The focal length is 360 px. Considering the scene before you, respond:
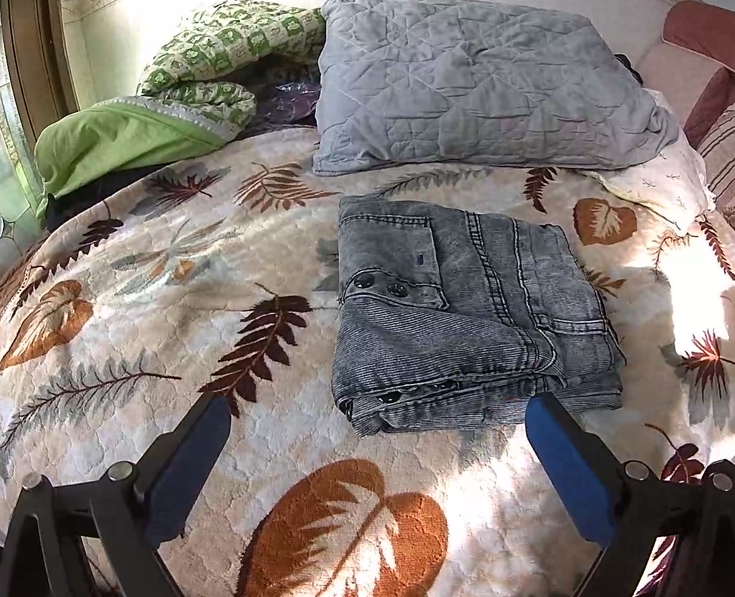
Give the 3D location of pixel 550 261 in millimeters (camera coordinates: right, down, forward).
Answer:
(162, -32, 286)

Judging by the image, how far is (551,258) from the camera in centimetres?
29.1

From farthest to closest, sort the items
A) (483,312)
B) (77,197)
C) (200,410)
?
(77,197) → (483,312) → (200,410)

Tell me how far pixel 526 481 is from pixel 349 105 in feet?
1.71

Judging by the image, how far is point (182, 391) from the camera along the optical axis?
0.25 meters

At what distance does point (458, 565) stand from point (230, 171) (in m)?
0.59

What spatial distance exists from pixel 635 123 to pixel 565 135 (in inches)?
5.44

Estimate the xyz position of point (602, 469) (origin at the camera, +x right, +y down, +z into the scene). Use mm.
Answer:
(55, 41, 64)

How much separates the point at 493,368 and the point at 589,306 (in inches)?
4.60

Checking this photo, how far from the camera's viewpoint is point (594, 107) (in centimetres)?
42.9

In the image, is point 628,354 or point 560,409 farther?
point 628,354

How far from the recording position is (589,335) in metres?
0.24

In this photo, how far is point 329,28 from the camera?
1.735 ft

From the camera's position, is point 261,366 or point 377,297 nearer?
point 377,297

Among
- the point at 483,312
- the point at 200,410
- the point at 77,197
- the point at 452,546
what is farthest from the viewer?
the point at 77,197

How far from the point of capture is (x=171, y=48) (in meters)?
0.46

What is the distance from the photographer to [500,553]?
0.548 ft

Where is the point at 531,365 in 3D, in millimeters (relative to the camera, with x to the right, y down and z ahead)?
(104, 43, 209)

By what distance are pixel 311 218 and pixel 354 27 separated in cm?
38.8

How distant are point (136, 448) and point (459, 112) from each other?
554 mm

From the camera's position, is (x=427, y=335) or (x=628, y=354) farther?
(x=628, y=354)

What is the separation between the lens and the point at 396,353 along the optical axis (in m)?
0.20

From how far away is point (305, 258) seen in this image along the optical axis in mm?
369
